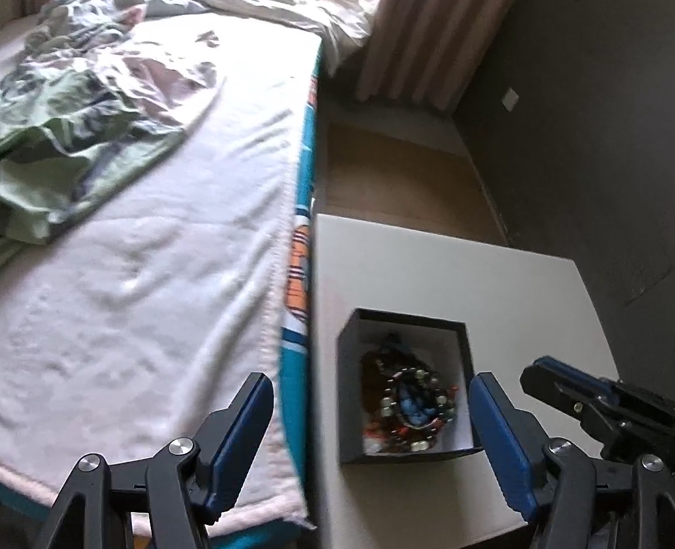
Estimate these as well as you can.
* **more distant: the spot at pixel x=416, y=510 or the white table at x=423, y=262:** the white table at x=423, y=262
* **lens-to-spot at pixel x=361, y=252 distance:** 38 centimeters
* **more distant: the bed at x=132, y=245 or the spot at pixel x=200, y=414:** the bed at x=132, y=245
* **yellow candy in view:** no
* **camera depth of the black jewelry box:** 26 centimeters
